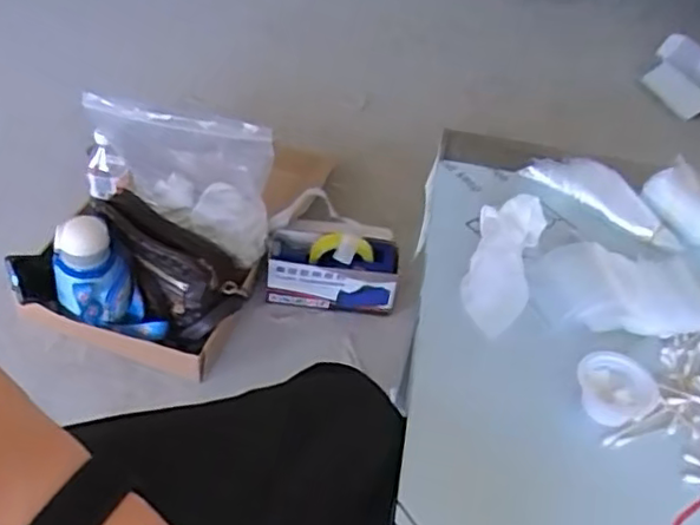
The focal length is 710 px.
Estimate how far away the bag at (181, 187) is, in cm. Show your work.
Edges: (82, 95), (258, 259)
Physical size ≈ 36.6 cm
Apparent size = √((258 - 82)² + (259 - 95)²) = 241 px
Depth = focal length · physical size / apparent size = 710 · 36.6 / 241 = 107.8 cm
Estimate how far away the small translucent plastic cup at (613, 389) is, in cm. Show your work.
Edges: (580, 393), (659, 393)
Physical size ≈ 5.8 cm
Apparent size = 659 - 580 = 79 px
Depth = focal length · physical size / apparent size = 710 · 5.8 / 79 = 52.1 cm
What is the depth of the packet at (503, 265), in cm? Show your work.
Edges: (522, 194), (486, 337)
Physical size ≈ 12.9 cm
Apparent size = √((522 - 486)² + (337 - 194)²) = 147 px
Depth = focal length · physical size / apparent size = 710 · 12.9 / 147 = 62.3 cm
